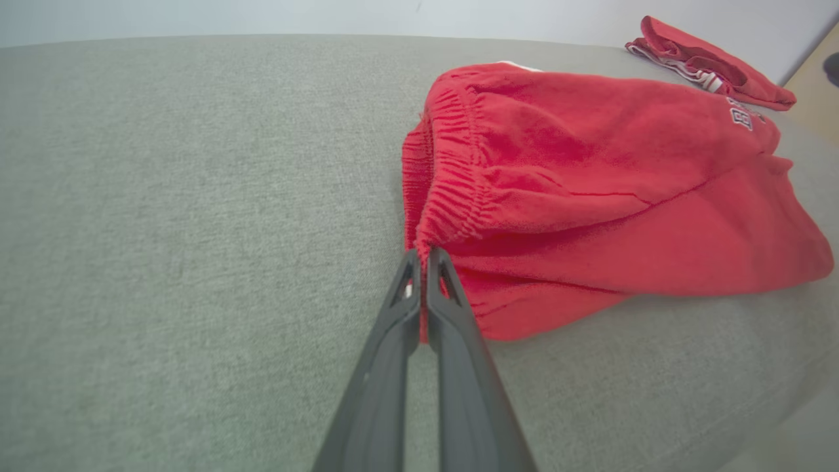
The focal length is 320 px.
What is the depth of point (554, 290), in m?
0.149
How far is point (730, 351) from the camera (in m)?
0.169
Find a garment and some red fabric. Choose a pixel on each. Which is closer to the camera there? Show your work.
Garment: pixel (668, 46), depth: about 43.2 cm
Red fabric: pixel (598, 191), depth: about 15.8 cm
Compare the depths: 15.8 < 43.2
Answer: red fabric
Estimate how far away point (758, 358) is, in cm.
17.0
